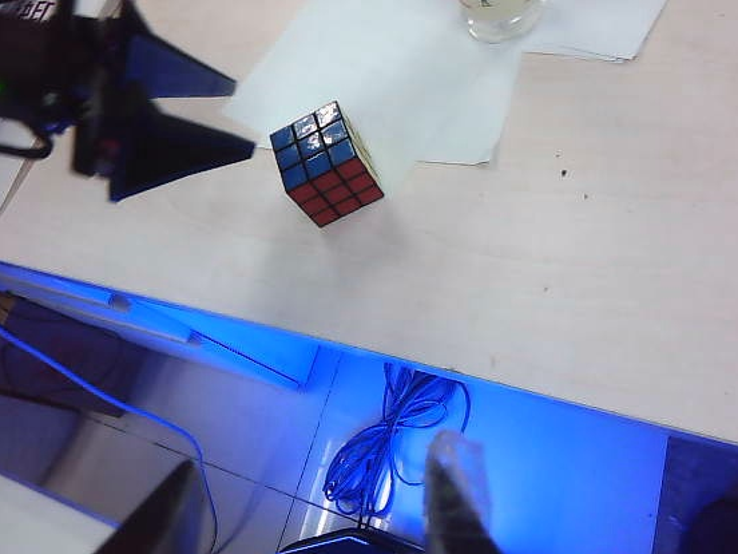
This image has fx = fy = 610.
Input: Current distance from fingertips to the cube seen at x=326, y=170? Answer in cm. Tell me briefly.
Output: The cube seen at x=326, y=170 sits 33.2 centimetres from the gripper's fingertips.
